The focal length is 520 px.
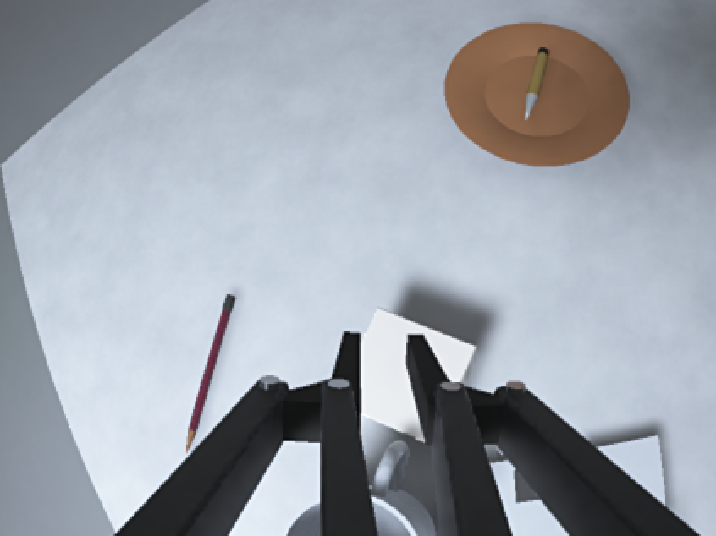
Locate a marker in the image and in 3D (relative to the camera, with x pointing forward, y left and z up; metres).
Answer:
[537,78], at (0.448, -0.172, 0.177)

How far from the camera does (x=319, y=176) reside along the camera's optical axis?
1.577 ft

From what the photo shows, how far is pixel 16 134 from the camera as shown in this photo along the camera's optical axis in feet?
5.966

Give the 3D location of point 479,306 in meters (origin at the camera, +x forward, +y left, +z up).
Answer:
(0.403, -0.096, -0.032)

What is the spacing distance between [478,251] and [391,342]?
11.7 cm

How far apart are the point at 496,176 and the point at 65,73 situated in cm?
214.6

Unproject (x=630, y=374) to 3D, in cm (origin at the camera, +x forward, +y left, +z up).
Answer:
(35.5, -20.8, -8.6)

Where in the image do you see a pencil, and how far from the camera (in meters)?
(209, 369), 0.425 meters

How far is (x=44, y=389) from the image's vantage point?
133.2 centimetres

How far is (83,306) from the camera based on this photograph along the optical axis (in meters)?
0.489

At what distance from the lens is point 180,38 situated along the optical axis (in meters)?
0.614

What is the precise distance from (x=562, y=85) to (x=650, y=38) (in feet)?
0.443

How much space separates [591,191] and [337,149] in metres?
0.240

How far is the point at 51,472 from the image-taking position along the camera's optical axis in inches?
48.45

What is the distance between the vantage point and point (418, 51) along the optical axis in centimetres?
51.2

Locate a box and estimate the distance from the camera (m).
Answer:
(390, 372), 0.352 m

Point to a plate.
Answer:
[562, 107]

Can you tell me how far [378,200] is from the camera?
1.501ft
